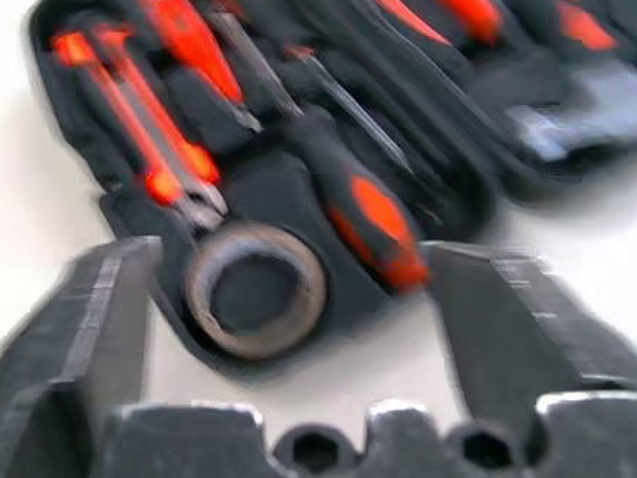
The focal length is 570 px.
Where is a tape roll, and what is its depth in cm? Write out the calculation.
Position in the image: (236, 244)
Edges: (209, 336), (302, 242)
Apparent span = √((302 − 209)² + (336 − 242)²) = 132 px
Real span ≈ 5.1 cm
Depth = focal length × real span ÷ apparent span = 570 × 5.1 ÷ 132 = 22.0 cm
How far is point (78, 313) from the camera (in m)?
0.075
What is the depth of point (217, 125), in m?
0.260
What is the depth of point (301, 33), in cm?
27.8
